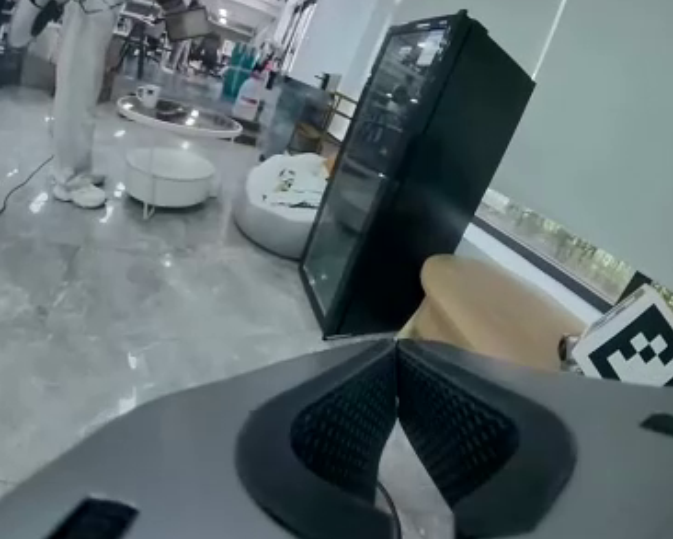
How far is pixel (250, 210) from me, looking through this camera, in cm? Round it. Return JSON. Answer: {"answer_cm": 127}
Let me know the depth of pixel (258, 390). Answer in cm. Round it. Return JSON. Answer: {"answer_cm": 8}
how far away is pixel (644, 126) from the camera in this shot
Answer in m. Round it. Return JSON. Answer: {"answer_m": 0.56}
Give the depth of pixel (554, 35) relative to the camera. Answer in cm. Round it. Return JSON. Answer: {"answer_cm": 77}
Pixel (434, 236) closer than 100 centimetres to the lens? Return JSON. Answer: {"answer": true}
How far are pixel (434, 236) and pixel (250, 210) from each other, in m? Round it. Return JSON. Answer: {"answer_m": 0.84}
